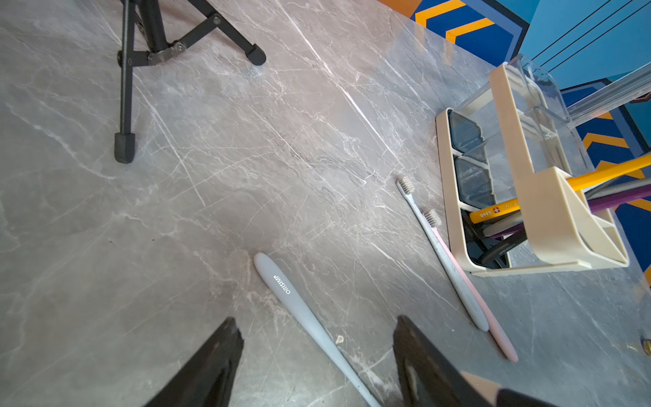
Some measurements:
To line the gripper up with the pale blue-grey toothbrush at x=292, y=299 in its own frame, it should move 0.022 m to the left and 0.069 m down.
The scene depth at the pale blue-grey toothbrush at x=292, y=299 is 0.192 m.
